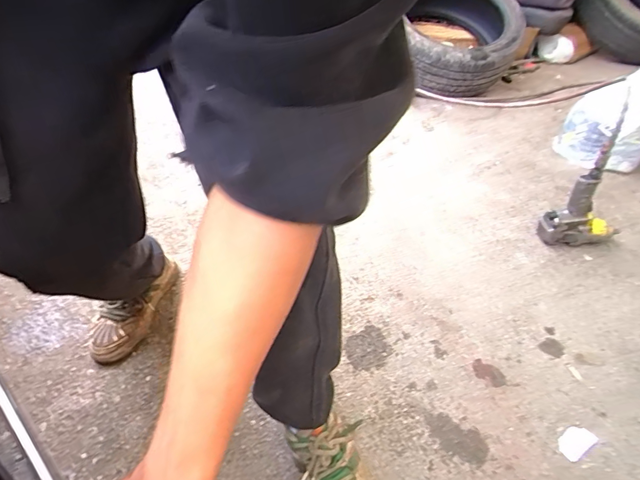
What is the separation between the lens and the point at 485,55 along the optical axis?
1602mm

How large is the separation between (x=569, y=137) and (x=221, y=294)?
1.513m

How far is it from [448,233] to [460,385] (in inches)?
18.76

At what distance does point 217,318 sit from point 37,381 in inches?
29.59

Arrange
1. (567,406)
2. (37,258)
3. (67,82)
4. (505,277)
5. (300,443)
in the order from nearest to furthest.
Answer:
(67,82), (37,258), (300,443), (567,406), (505,277)

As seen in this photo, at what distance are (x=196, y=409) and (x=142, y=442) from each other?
53.4cm

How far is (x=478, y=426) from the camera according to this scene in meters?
0.681

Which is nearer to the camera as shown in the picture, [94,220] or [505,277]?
[94,220]

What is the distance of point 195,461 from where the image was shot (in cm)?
25.8

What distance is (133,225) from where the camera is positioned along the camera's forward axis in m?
0.512

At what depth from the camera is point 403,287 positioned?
3.076ft

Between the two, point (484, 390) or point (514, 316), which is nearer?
point (484, 390)

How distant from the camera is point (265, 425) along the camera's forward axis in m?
0.693

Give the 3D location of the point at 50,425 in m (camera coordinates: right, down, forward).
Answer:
(-0.487, 0.334, 0.704)

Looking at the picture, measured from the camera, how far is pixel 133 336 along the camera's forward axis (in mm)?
797

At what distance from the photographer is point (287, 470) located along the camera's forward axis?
0.638 m

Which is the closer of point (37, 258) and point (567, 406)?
point (37, 258)

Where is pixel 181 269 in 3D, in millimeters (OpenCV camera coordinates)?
(-353, 74, 991)

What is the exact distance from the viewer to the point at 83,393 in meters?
0.749

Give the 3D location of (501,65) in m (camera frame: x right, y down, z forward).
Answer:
(0.678, -0.655, 1.462)

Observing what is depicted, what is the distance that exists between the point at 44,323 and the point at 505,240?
3.783 feet

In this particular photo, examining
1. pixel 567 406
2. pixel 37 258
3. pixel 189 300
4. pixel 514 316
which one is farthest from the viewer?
pixel 514 316

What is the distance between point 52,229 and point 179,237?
68.4 centimetres
